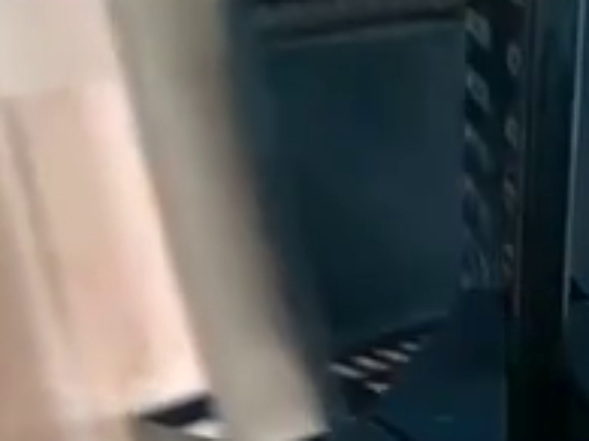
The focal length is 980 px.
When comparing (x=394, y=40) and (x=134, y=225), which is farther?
(x=134, y=225)

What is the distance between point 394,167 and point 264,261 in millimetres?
44

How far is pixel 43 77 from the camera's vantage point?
39.9 cm

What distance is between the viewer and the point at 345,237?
26.2 cm

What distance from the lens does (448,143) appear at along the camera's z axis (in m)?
0.275

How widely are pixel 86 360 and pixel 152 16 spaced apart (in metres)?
0.175

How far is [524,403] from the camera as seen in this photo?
0.291 feet

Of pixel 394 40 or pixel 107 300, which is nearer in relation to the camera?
pixel 394 40

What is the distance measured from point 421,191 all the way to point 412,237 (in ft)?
0.043

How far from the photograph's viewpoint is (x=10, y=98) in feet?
1.292

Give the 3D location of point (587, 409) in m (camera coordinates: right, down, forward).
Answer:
(0.023, 0.015, 0.076)

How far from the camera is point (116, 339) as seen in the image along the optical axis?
39.7cm

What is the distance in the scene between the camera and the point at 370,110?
0.267m

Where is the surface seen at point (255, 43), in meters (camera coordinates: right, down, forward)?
(-0.008, -0.039, 0.215)

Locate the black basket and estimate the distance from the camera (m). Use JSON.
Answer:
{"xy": [342, 70], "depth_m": 0.265}

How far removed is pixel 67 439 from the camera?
1.269 feet

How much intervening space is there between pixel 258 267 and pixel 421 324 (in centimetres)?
4.7
